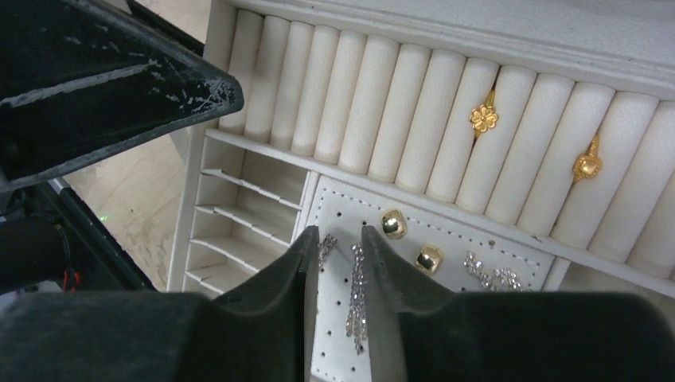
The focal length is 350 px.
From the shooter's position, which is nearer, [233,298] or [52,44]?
[233,298]

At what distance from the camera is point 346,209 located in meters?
0.156

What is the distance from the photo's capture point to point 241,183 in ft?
0.564

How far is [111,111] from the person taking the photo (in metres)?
0.115

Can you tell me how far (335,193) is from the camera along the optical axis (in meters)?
0.157

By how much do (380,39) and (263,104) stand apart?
63mm

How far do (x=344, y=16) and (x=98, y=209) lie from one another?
0.311 metres

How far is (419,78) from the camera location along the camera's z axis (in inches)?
5.68

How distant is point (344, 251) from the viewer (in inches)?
6.21

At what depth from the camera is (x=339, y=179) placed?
0.157 metres

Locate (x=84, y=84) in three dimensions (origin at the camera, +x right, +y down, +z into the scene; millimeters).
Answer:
(-81, -35, 107)

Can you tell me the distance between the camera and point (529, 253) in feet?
0.437

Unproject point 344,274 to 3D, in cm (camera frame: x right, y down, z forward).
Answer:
(0.0, 3.5, 15.8)

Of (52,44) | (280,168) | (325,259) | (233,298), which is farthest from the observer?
(280,168)

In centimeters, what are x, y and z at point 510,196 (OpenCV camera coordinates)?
(6.7, 0.0, 13.8)

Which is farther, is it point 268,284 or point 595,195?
point 595,195

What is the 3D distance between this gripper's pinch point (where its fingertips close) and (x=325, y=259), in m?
0.019

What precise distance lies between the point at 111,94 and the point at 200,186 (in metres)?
0.074

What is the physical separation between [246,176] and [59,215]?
0.249 metres

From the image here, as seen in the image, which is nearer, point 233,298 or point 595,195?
point 233,298

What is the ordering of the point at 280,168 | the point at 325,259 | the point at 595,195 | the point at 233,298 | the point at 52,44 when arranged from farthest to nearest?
1. the point at 280,168
2. the point at 325,259
3. the point at 595,195
4. the point at 52,44
5. the point at 233,298

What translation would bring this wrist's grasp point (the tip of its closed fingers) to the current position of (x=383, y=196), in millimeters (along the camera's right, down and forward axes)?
(19, -15, 1)

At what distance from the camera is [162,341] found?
0.032 metres

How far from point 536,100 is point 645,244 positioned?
0.066 m

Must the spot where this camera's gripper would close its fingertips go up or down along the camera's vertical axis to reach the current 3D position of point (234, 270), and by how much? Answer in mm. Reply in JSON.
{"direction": "down", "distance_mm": 29}

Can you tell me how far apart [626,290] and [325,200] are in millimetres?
126

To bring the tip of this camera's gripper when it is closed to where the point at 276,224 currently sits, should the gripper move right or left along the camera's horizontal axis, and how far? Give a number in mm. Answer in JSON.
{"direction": "left", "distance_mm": 37}
